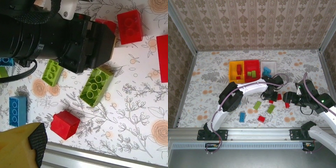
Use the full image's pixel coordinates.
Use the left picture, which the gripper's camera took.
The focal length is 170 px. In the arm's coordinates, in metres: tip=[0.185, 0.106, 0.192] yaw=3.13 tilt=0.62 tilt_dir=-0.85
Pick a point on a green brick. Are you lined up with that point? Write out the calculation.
Green brick: pixel (95, 86)
Spot straight below the gripper: (157, 88)
Error right in the image ≈ -0.099 m
Error up in the image ≈ 0.001 m
Image right, in the arm's axes = (cos(yaw), sin(yaw)) = (cos(3.13), sin(3.13)) = (-1.000, 0.012)
Image up, in the arm's axes = (-sin(yaw), cos(yaw)) = (-0.012, -1.000)
Move = error right * image right + error up * image up = -0.099 * (-1.000, 0.012) + 0.001 * (-0.012, -1.000) = (0.099, -0.002) m
Goal = tip + move = (0.185, 0.106) + (0.099, -0.002) = (0.284, 0.104) m
Length of the move = sqrt(0.099^2 + (-0.002)^2) = 0.099 m
Lined up (within 0.02 m)? 0.099 >= 0.02, so no
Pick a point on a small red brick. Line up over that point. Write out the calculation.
Small red brick: pixel (65, 125)
Spot straight below the gripper: (157, 88)
Error right in the image ≈ -0.154 m
Error up in the image ≈ -0.067 m
Image right, in the arm's axes = (cos(yaw), sin(yaw)) = (cos(3.13), sin(3.13)) = (-1.000, 0.012)
Image up, in the arm's axes = (-sin(yaw), cos(yaw)) = (-0.012, -1.000)
Move = error right * image right + error up * image up = -0.154 * (-1.000, 0.012) + (-0.067) * (-0.012, -1.000) = (0.155, 0.065) m
Goal = tip + move = (0.185, 0.106) + (0.155, 0.065) = (0.340, 0.171) m
Length of the move = sqrt(0.155^2 + 0.065^2) = 0.168 m
Lined up before moving (within 0.02 m)? 0.168 >= 0.02, so no
